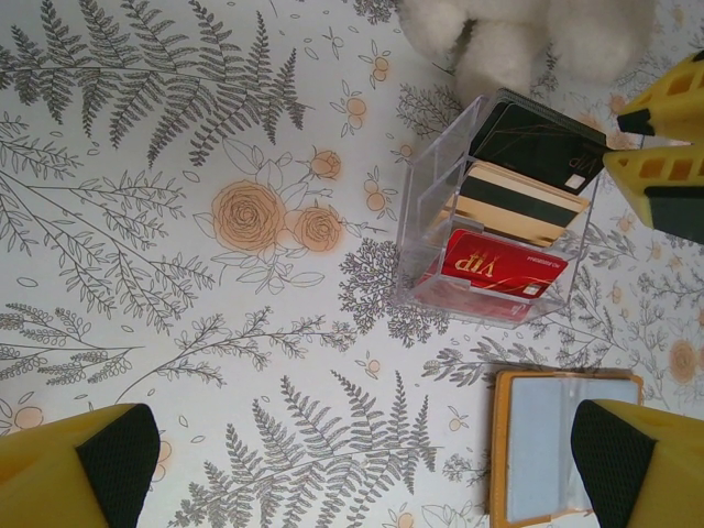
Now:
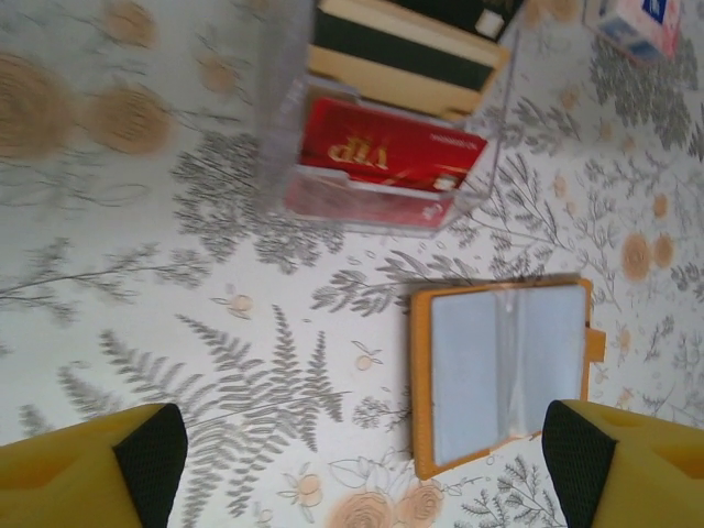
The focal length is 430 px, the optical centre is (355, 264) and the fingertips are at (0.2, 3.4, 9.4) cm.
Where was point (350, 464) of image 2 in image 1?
[437, 510]
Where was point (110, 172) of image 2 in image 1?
[302, 262]
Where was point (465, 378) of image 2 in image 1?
[534, 448]
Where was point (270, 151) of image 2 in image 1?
[408, 256]
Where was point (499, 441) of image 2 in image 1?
[559, 511]
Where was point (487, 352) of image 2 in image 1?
[553, 429]
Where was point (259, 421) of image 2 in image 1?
[375, 461]
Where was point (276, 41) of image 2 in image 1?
[423, 181]
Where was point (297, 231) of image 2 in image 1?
[417, 315]
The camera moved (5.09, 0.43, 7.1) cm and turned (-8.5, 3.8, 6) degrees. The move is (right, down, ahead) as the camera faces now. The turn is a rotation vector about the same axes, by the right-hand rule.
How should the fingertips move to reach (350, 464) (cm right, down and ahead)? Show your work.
Same point in image 1: (437, 510)
Lens distortion: small
Corrected for the turn = (437, 510) rotated by (8.5, -3.8, -6) degrees = (423, 422)
Shift in x = 423 - 350 = 73 px
Pixels from centre = 423 - 355 = 68 px
Depth = (focal length × move right - pixels from centre × move ahead) / shift = (430 × 5.09 - 68 × 7.1) / 73 = (2188.7 - 482.8) / 73 = 1705.9 / 73 = 23.4 cm
Right of the camera = (x - centre x) × depth / focal length = (350 - 355) × 23.4 / 430 = -0.3 cm
Down from the camera = (y - centre y) × depth / focal length = (464 - 264) × 23.4 / 430 = 10.9 cm
From the fingertips = (right, down, depth) - fingertips = (-0.3, 10.9, 23.4) - (0.2, 3.4, 9.4) = (-0.5, 7.5, 14.0) cm
Is that point where the fingertips would close? no
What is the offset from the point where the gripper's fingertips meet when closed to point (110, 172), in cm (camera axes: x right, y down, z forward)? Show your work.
Same point in image 1: (302, 262)
Lens distortion: small
Corrected for the turn = (302, 262) rotated by (8.5, -3.8, -6) degrees = (269, 205)
Shift in x = 269 - 110 = 159 px
Pixels from centre = 269 - 355 = -86 px
Depth = (focal length × move right - pixels from centre × move ahead) / shift = (430 × 5.09 - (-86) × 7.1) / 159 = (2188.7 - (-610.6)) / 159 = 2799.3 / 159 = 17.6 cm
Right of the camera ≈ -10.2 cm
Down from the camera ≈ -3.8 cm
From the fingertips = (right, down, depth) - fingertips = (-10.2, -3.8, 17.6) - (0.2, 3.4, 9.4) = (-10.4, -7.2, 8.2) cm
Is that point where the fingertips would close? no
